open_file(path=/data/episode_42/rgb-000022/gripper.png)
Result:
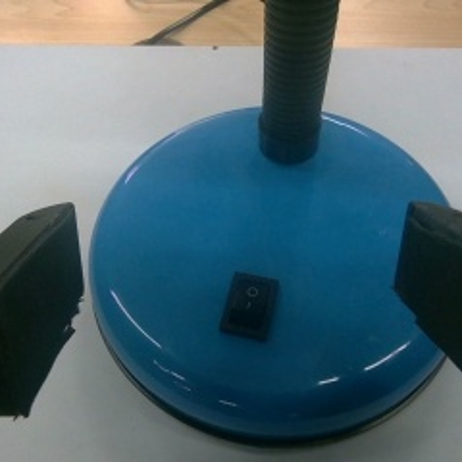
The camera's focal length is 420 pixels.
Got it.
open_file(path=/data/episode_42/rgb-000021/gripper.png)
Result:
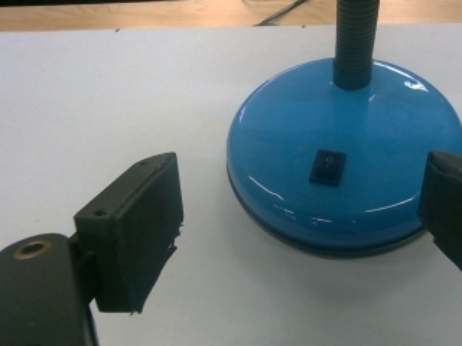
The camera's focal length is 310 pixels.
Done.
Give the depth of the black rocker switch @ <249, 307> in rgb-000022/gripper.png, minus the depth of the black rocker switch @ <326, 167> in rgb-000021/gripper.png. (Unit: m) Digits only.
-0.030

